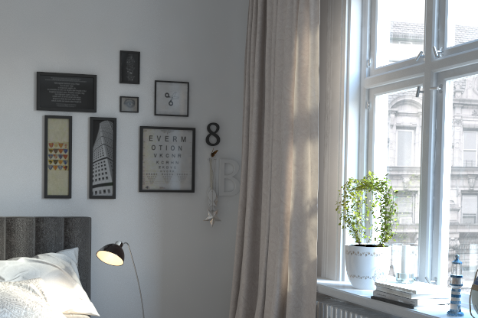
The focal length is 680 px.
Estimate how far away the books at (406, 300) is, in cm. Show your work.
Endpoints: (372, 294), (449, 303)
Physical size ≈ 32.9 cm
Size in the image = √((449 - 372)² + (303 - 294)²) = 78 px
Distance from the camera = focal length × physical size / size in the image = 680 × 32.9 / 78 = 286.8 cm
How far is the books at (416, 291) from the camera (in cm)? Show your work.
Endpoints: (374, 290), (450, 290)
Physical size ≈ 32.4 cm
Size in the image = 450 - 374 = 76 px
Distance from the camera = focal length × physical size / size in the image = 680 × 32.4 / 76 = 289.9 cm
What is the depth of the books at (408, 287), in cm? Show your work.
Endpoints: (375, 285), (450, 290)
Physical size ≈ 31.7 cm
Size in the image = √((450 - 375)² + (290 - 285)²) = 75 px
Distance from the camera = focal length × physical size / size in the image = 680 × 31.7 / 75 = 287.4 cm
